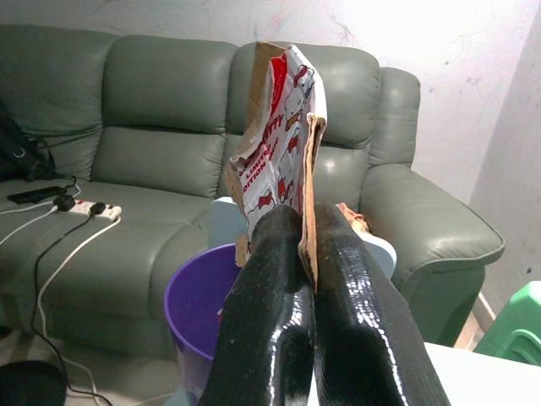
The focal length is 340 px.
camera distance the surface at column 405, row 228 minus the flattened red-and-white paper packet at column 279, row 144	757 mm.
estimated depth of the surface at column 210, row 267	595 mm.
closer to viewer the surface at column 199, row 267 vs the surface at column 35, row 375	The surface at column 199, row 267.
sensor-to-surface at column 286, row 249 distance	68 mm.
